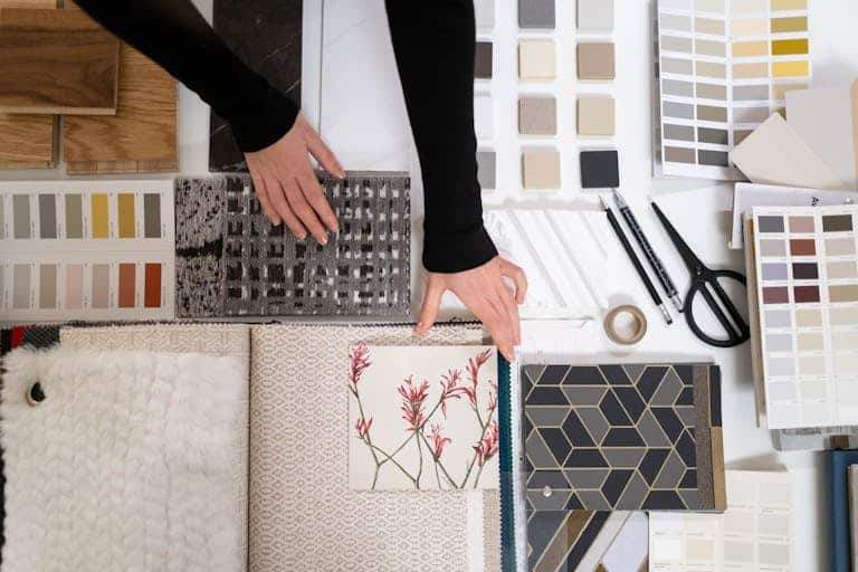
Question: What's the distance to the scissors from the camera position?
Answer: 1114 mm

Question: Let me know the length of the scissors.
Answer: 201 mm

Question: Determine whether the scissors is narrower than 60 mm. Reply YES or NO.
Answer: NO

